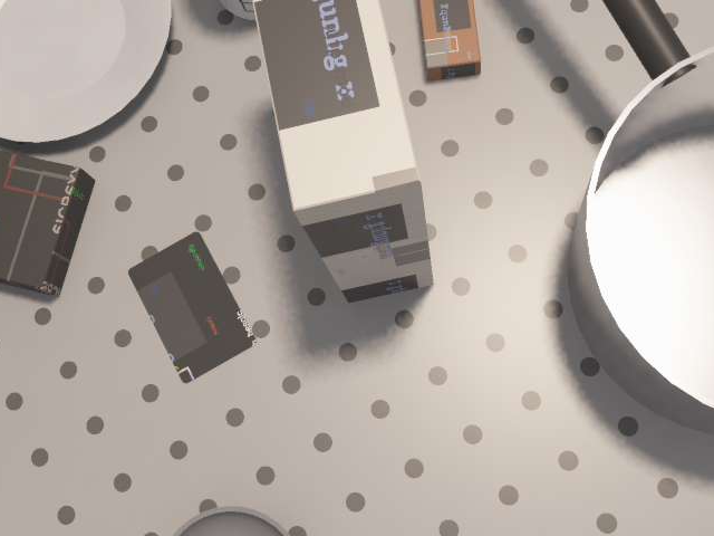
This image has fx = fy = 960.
[request] Could you estimate how far the box near (12, 219) is from the camera, in mm? Format: JSON
[reply] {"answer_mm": 612}
[request] What's the camera depth reading for the card near (192, 307), in mm? Format: JSON
[reply] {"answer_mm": 615}
[request] Give me the depth of pixel (435, 24). [mm] Format: JSON
[reply] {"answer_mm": 619}
